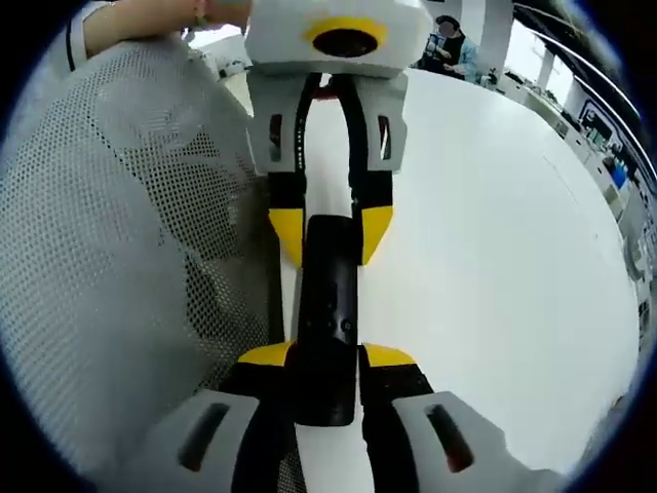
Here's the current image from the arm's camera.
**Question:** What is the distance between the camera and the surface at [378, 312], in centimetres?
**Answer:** Estimated at 15.4 cm.

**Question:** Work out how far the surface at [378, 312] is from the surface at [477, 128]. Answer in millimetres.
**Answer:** Straight line: 409 mm.

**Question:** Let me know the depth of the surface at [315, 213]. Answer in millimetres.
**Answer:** 199 mm or so.

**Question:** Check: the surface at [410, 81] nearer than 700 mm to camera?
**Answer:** yes

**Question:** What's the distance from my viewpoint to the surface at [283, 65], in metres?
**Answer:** About 0.076 m from the camera.

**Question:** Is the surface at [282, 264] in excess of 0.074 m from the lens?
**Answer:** yes

